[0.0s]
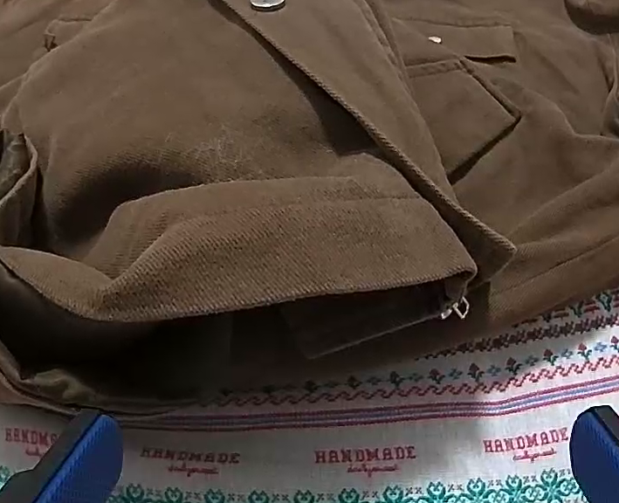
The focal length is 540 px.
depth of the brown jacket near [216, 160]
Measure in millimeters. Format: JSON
{"result_mm": 174}
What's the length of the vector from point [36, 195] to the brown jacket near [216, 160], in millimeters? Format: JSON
{"result_mm": 71}
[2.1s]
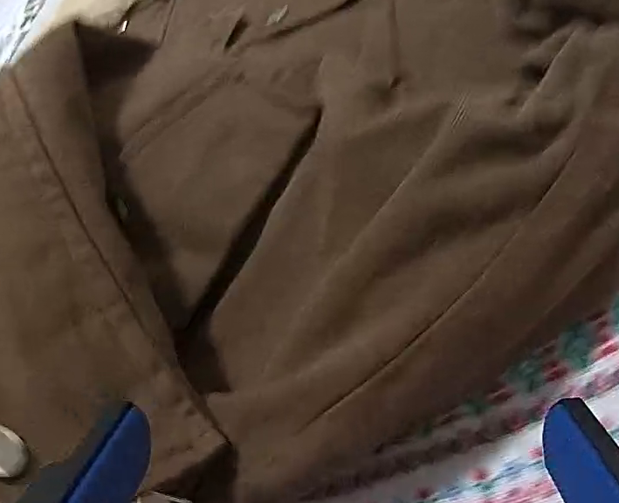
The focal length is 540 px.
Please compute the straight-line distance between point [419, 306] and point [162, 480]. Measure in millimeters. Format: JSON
{"result_mm": 81}
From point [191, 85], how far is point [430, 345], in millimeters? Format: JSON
{"result_mm": 145}
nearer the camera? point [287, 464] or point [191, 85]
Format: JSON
{"result": "point [287, 464]"}
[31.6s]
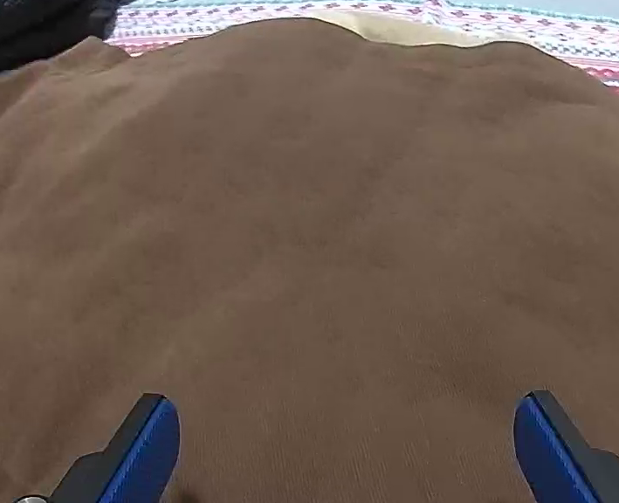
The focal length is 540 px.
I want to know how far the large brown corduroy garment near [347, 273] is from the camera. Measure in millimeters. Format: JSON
{"result_mm": 205}
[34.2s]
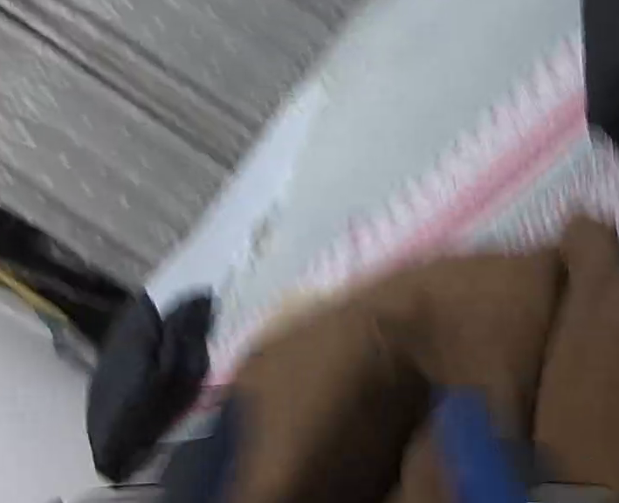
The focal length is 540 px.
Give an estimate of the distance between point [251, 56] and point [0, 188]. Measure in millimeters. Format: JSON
{"result_mm": 1377}
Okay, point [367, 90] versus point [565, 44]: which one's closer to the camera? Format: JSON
{"result": "point [565, 44]"}
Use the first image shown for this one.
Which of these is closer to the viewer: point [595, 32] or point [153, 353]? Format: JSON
{"result": "point [153, 353]"}
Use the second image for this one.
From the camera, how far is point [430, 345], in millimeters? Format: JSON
{"result_mm": 134}
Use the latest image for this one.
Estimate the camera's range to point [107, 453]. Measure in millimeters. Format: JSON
{"result_mm": 826}
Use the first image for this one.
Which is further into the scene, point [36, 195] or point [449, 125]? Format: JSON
{"result": "point [449, 125]"}
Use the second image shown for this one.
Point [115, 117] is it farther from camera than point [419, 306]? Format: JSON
{"result": true}
